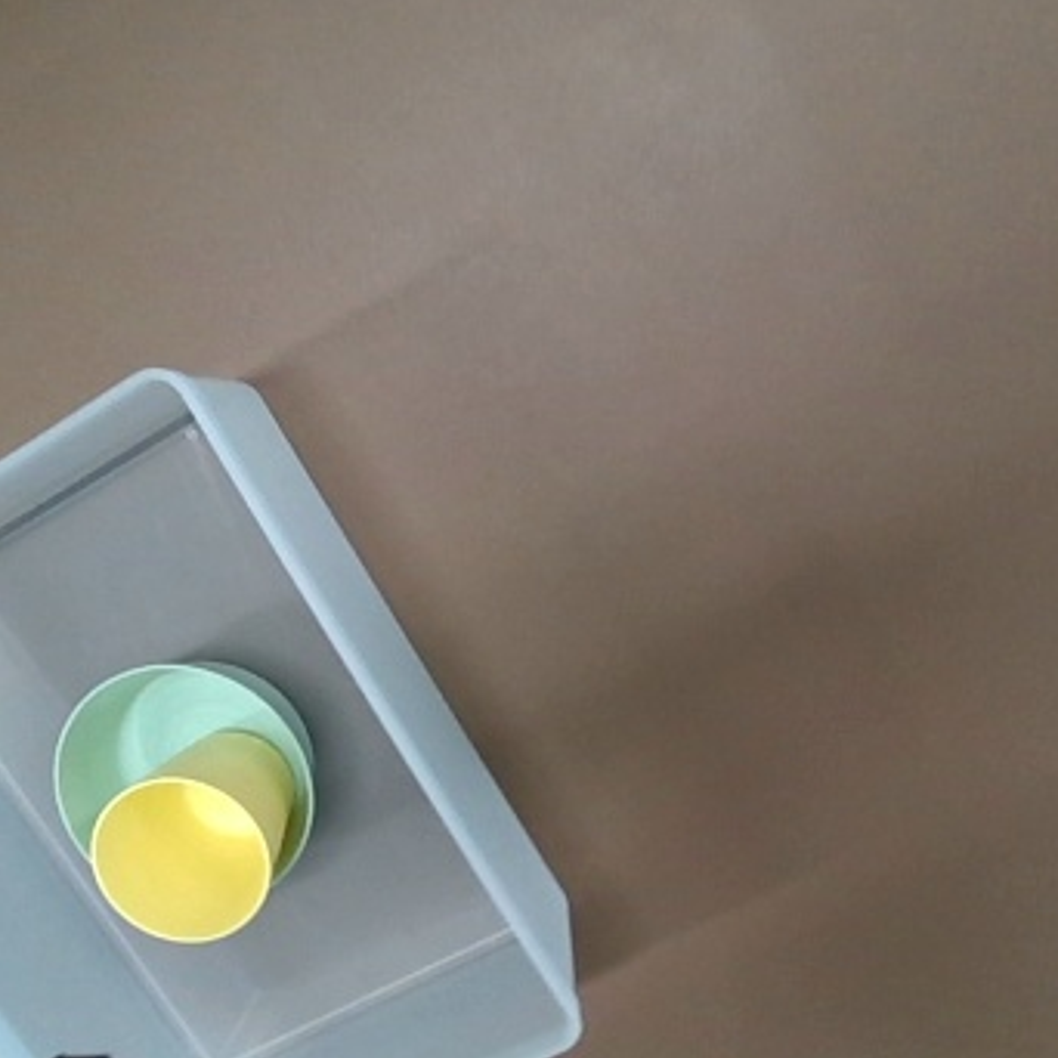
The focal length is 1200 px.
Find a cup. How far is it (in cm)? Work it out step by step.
Position in the image: (196, 852)
Edges: (124, 916), (282, 758)
Apparent span = √((282 - 124)² + (916 - 758)²) = 223 px
Physical span ≈ 9.5 cm
Distance = focal length × physical span / apparent span = 1200 × 9.5 / 223 = 51.1 cm
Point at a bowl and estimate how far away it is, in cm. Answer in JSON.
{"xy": [159, 725], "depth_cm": 58.7}
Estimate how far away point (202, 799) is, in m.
0.52
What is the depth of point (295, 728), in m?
0.57
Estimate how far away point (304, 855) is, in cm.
60.3
